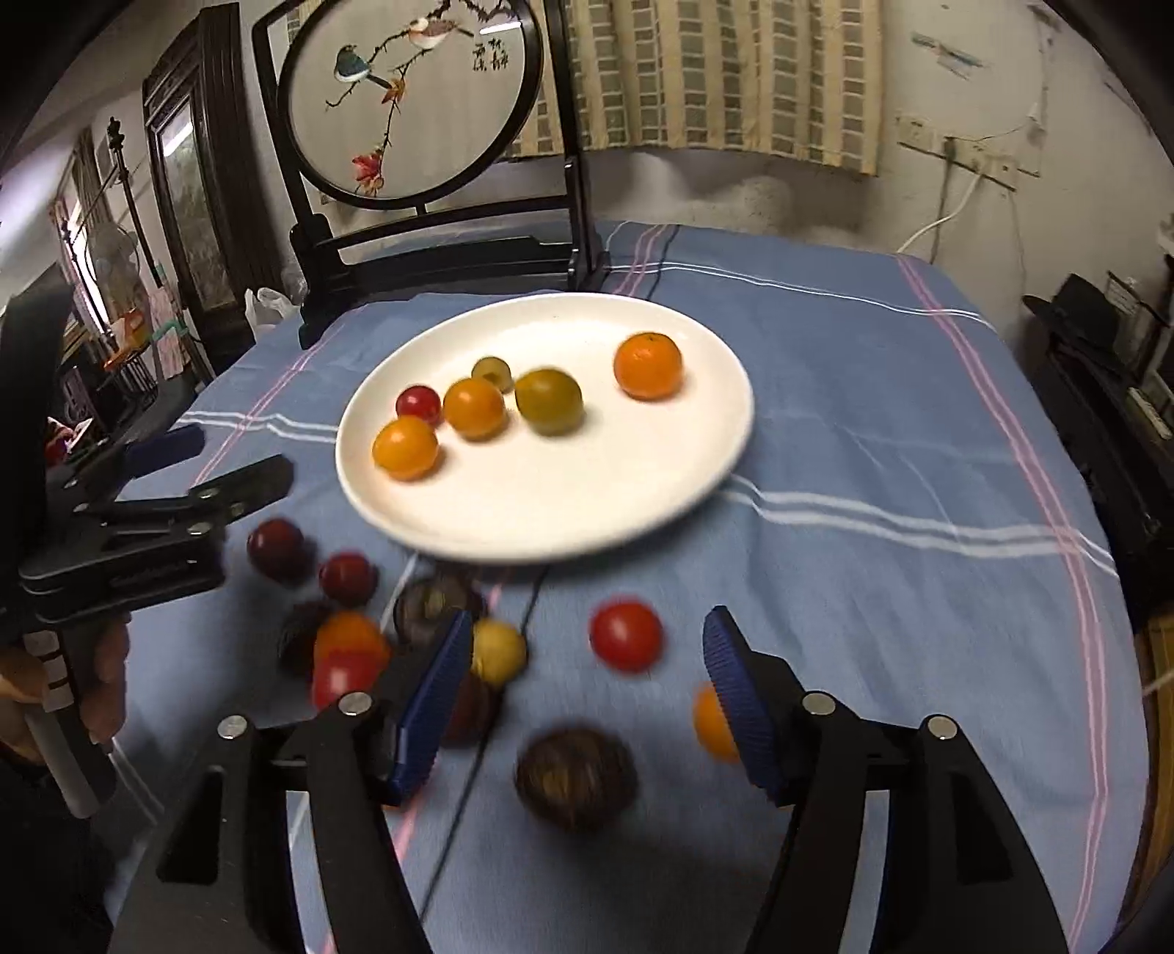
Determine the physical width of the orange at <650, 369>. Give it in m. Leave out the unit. 0.044
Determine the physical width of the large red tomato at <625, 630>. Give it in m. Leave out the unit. 0.029
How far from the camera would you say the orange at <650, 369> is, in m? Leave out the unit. 0.270
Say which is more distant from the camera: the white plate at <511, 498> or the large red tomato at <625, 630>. white plate
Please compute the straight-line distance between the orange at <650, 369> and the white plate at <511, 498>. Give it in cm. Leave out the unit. 11.6
